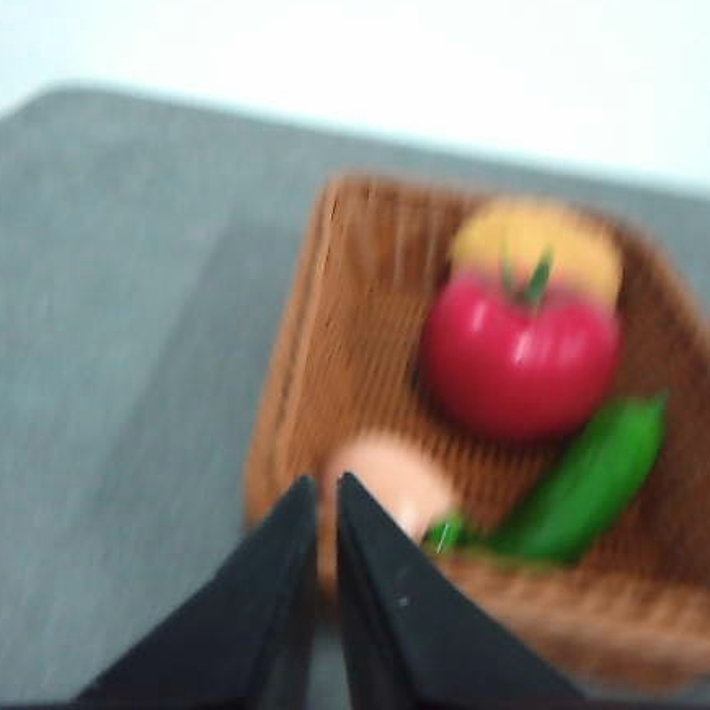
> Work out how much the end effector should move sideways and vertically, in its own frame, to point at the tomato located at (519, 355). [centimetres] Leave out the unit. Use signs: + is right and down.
(+8.3, +5.7)
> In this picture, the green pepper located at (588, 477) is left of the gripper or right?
right
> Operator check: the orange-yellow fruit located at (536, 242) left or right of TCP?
right
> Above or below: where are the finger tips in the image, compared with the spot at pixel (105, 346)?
below
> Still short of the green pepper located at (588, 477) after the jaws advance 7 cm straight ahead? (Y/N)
Y
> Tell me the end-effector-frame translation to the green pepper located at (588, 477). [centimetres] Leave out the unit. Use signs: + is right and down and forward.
(+10.1, +8.9, +14.6)
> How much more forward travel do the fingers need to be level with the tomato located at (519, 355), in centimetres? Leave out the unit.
19.3
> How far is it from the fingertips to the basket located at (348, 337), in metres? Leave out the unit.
0.264
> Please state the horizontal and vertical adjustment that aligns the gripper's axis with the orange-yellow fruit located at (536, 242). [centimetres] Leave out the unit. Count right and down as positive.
(+11.2, +3.1)
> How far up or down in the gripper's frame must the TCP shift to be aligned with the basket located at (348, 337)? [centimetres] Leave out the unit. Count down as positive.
+7.3
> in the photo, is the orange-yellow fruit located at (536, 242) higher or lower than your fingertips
higher
